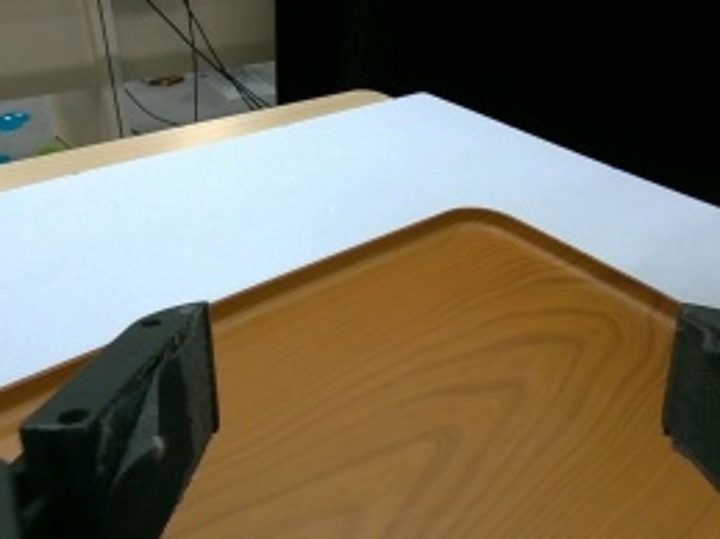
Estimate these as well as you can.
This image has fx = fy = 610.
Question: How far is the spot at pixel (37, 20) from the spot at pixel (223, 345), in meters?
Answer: Estimated: 1.29 meters.

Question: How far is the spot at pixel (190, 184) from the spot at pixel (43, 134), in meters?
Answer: Estimated: 1.97 meters.

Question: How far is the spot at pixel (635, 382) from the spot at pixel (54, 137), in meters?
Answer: Estimated: 2.22 meters.

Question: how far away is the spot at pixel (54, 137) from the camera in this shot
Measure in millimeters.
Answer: The depth is 2122 millimeters.

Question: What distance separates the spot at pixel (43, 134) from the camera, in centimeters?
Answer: Depth: 216 centimeters.

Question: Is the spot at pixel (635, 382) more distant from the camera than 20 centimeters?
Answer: yes

